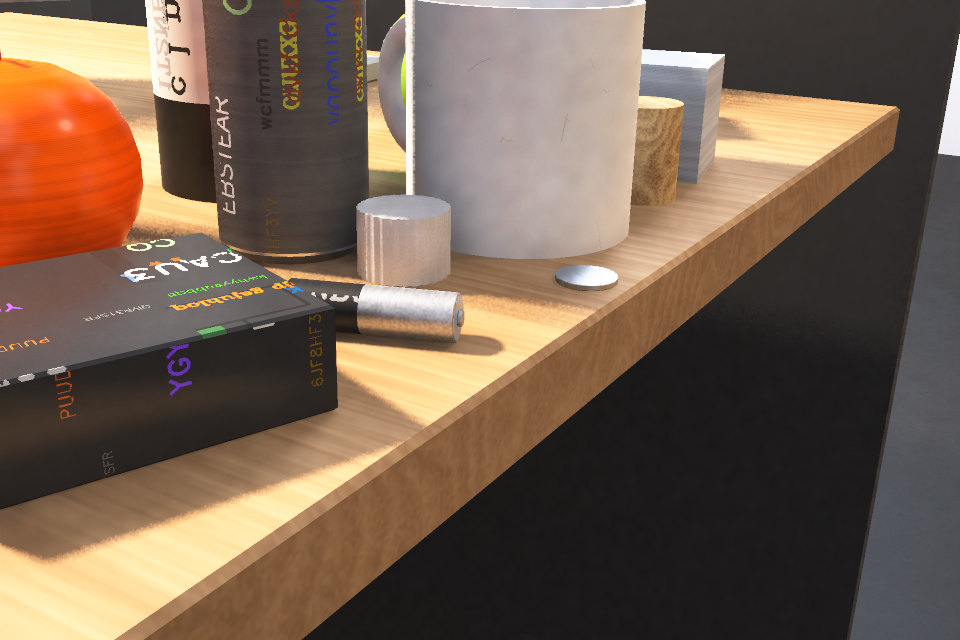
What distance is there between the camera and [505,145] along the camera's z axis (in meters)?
0.36

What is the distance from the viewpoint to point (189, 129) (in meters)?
0.42

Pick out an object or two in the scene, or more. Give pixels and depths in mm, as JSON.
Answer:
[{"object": "cap", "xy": [403, 240], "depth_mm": 336}, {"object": "mug", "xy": [519, 119], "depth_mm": 353}]

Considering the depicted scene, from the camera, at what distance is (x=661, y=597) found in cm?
103.8

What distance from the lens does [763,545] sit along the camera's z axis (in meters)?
0.96

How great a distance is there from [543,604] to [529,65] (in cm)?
86.6

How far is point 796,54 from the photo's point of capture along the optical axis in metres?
0.81

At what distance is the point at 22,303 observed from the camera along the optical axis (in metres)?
0.24

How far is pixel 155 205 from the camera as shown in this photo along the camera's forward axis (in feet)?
1.40

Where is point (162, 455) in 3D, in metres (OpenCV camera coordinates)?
(-0.069, 0.030, 0.231)

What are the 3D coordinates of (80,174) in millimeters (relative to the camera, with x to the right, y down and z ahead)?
(-114, -41, 301)

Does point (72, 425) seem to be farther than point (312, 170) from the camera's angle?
No

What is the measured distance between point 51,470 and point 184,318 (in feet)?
0.14

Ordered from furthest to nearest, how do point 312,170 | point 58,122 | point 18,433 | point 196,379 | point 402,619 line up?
point 402,619 → point 312,170 → point 58,122 → point 196,379 → point 18,433

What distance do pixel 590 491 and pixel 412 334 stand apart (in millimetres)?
778

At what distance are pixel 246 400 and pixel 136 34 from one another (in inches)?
31.73

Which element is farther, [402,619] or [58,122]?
[402,619]

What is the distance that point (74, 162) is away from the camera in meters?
0.30
